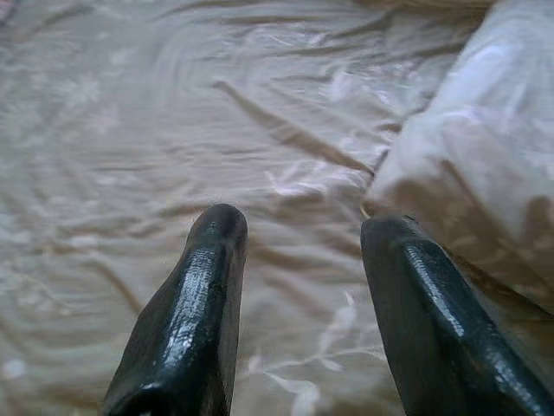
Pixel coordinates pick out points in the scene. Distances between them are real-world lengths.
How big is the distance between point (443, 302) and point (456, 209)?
0.988 feet

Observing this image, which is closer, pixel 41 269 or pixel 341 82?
pixel 41 269

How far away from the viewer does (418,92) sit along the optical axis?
55.7 centimetres

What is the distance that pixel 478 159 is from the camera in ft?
1.07

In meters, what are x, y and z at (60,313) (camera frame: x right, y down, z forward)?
(-0.219, 0.108, 0.352)

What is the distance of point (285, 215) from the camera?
40.9cm

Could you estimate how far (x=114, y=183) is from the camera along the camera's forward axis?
456 mm

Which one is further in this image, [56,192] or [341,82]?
[341,82]

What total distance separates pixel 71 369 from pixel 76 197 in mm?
214

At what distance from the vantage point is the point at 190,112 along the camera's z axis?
0.54m

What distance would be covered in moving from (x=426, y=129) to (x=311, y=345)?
0.26 m

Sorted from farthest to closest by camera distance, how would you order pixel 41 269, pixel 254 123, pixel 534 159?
pixel 254 123, pixel 41 269, pixel 534 159

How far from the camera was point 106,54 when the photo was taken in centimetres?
63.9

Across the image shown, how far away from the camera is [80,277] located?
37.6 cm

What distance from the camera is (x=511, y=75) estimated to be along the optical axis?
16.11 inches

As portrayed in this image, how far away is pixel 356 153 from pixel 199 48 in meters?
0.38

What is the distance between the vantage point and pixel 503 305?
32.9 cm

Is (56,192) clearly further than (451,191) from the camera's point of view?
Yes

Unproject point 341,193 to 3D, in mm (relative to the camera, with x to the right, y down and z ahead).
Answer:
(77, -15, 418)

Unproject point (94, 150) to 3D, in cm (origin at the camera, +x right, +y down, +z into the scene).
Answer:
(-25.8, -7.9, 49.4)

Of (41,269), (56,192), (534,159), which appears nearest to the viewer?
(534,159)

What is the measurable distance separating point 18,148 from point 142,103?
0.18m

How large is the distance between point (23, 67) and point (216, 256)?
74.3 cm
